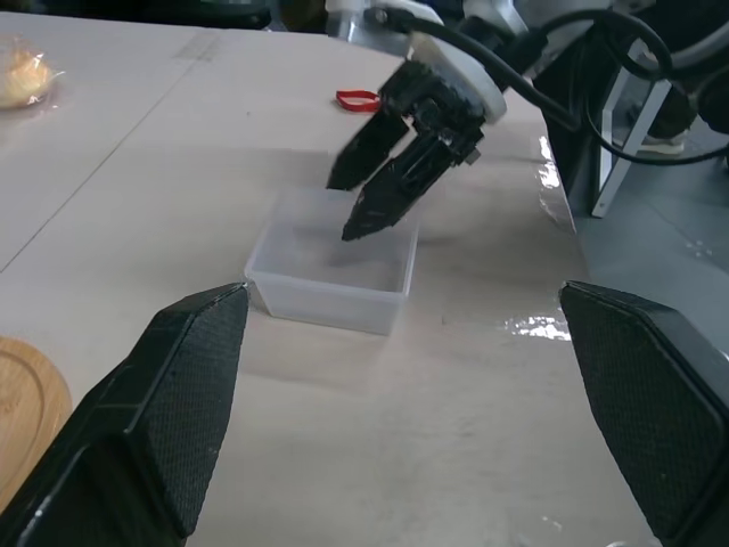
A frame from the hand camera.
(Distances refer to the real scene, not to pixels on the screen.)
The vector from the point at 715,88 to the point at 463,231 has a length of 6.7 inches.
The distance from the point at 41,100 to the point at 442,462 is 21.3 inches.
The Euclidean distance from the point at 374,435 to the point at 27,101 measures 18.9 inches.
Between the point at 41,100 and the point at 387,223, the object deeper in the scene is the point at 41,100.
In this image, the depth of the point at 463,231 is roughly 13.1 inches.
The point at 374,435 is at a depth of 9.0 inches.
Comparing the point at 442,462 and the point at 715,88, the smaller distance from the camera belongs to the point at 442,462.
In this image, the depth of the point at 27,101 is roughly 17.4 inches.
